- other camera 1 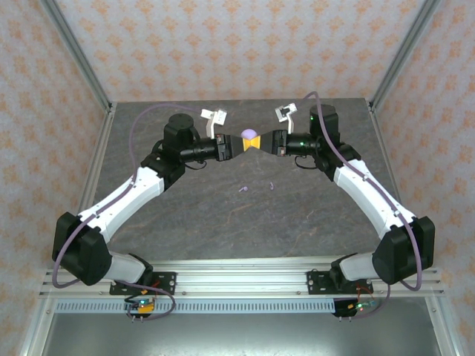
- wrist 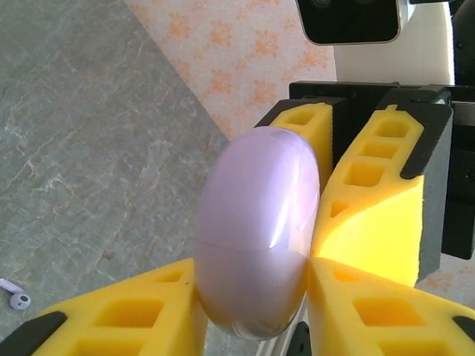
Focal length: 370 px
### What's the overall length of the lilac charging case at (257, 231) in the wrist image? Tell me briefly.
Roughly 1.8 in at its longest.

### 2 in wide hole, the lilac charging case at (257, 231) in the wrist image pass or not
Yes.

